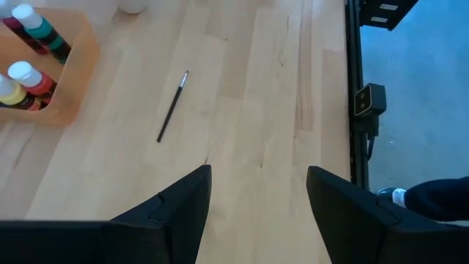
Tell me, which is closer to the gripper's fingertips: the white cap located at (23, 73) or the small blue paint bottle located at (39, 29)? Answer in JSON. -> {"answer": "white cap"}
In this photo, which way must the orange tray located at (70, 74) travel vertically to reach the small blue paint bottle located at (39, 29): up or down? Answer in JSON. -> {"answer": "up"}
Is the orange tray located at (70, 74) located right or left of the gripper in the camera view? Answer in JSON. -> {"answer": "left"}
